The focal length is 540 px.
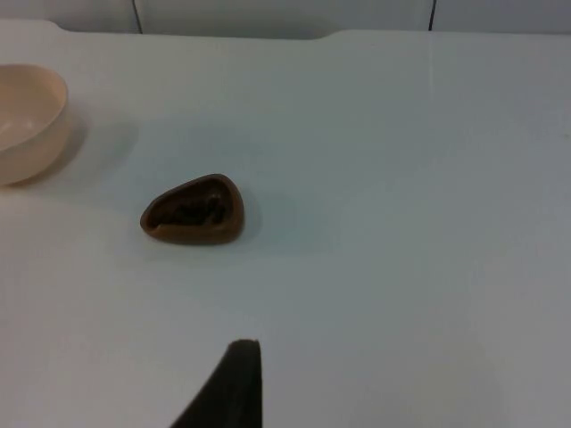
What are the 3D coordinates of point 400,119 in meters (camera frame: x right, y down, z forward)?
(0.129, -0.123, 0.607)

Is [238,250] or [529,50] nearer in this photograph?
[238,250]

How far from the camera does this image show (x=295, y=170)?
0.559 m

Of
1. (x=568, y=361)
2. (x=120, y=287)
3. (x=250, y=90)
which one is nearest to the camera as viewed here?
(x=568, y=361)

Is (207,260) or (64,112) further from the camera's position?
(64,112)

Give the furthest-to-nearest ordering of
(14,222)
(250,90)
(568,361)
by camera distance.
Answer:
(250,90)
(14,222)
(568,361)

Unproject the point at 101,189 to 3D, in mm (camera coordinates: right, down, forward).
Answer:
(-185, -41, 552)

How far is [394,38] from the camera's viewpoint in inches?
28.07

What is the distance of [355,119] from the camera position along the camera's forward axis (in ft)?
2.000

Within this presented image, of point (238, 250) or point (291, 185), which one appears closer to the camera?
point (238, 250)

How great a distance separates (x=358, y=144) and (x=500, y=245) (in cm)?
18.1

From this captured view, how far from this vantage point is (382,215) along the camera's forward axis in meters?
0.514

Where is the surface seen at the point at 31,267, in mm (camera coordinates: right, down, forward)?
(-226, 34, 490)

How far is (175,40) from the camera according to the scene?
73.3 centimetres

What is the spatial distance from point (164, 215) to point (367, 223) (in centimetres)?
18.9

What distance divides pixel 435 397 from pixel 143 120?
0.429m

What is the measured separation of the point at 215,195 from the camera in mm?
512

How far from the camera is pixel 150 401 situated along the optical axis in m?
0.404

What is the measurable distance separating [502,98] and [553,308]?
11.03 inches

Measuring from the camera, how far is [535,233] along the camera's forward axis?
0.493m

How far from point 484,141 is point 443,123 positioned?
49 mm

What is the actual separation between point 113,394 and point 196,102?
36.0cm

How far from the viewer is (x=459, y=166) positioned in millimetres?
553
